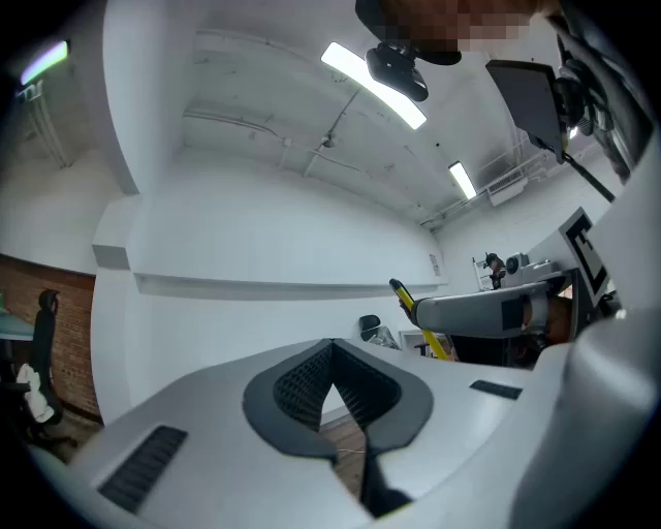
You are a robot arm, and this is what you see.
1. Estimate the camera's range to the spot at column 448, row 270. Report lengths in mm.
Maybe 3448 mm.
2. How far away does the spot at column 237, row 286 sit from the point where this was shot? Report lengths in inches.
Depth: 54.8 in.
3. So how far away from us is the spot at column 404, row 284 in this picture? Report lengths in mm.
Roughly 2395 mm from the viewpoint.
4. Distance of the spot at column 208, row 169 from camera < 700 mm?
Nope.
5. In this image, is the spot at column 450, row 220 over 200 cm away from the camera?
Yep.
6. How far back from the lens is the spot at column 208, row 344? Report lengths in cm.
I'd estimate 107.9 cm.
